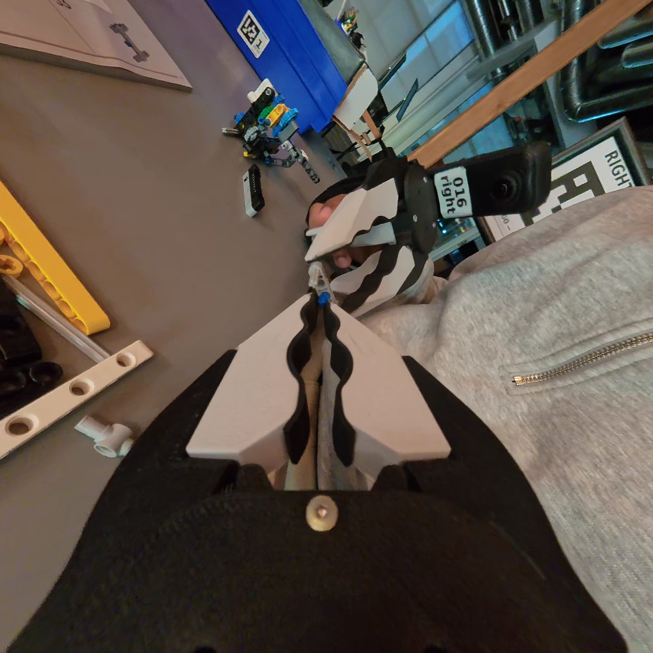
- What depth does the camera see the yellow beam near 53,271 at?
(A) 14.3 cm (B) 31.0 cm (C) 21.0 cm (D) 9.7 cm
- D
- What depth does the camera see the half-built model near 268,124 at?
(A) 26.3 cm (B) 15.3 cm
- A
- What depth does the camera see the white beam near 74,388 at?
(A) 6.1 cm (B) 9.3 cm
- B
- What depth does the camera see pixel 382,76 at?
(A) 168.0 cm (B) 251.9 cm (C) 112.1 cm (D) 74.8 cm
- B
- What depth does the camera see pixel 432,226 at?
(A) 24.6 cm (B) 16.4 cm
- A
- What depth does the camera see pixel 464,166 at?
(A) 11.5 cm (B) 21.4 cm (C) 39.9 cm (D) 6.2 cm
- B
